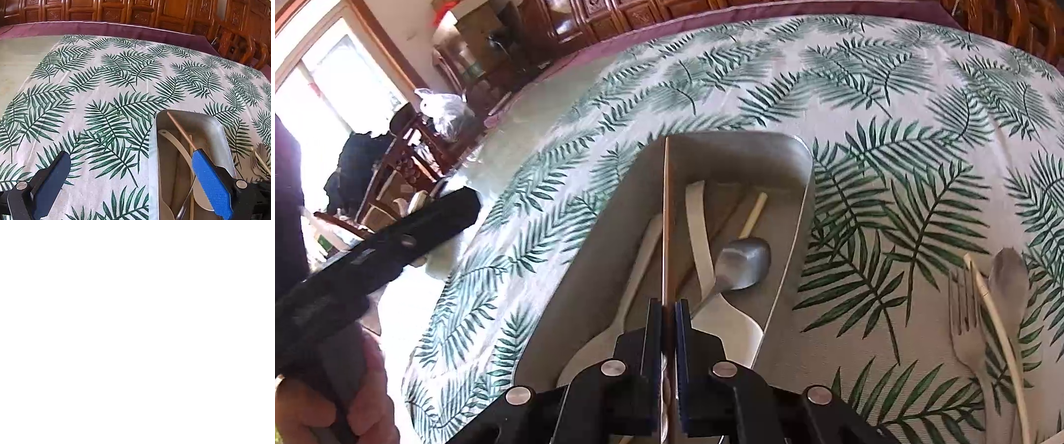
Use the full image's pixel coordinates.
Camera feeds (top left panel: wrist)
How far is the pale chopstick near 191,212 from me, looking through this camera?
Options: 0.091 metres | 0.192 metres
0.192 metres
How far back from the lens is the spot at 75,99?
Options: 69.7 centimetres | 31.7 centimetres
31.7 centimetres
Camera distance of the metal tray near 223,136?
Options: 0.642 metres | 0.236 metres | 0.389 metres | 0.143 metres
0.236 metres
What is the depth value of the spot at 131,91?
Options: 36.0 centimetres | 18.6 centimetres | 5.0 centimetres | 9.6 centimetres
36.0 centimetres
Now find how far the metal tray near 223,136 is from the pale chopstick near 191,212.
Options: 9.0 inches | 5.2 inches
5.2 inches
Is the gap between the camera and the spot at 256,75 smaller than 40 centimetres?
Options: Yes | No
No
